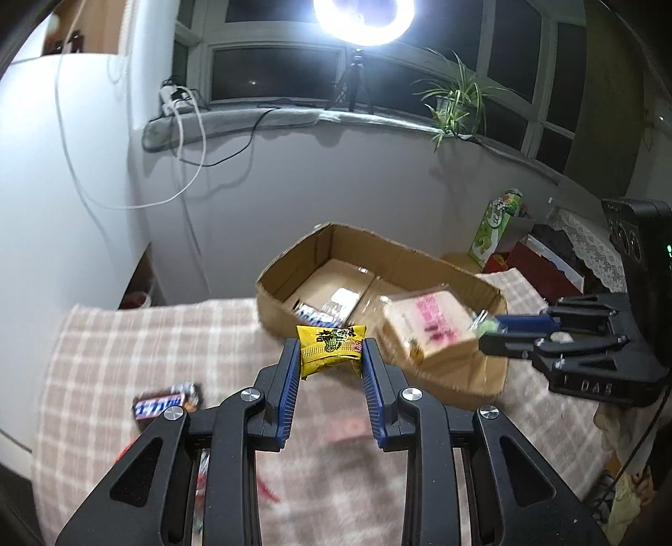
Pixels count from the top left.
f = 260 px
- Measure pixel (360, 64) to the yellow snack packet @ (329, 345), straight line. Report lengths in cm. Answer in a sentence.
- The straight-line distance between pixel (360, 64) and the yellow snack packet @ (329, 345) is 70 cm.
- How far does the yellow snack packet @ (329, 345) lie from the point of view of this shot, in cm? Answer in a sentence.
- From the lens, the yellow snack packet @ (329, 345) is about 12 cm away.
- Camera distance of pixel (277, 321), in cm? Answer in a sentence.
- The distance from the camera to pixel (277, 321) is 25 cm.
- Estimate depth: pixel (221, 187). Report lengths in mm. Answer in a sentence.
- Along the camera's viewing axis, pixel (221, 187) is 567 mm out.
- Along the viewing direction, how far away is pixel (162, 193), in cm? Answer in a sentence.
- The depth of pixel (162, 193) is 52 cm.
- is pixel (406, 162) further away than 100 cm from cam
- no
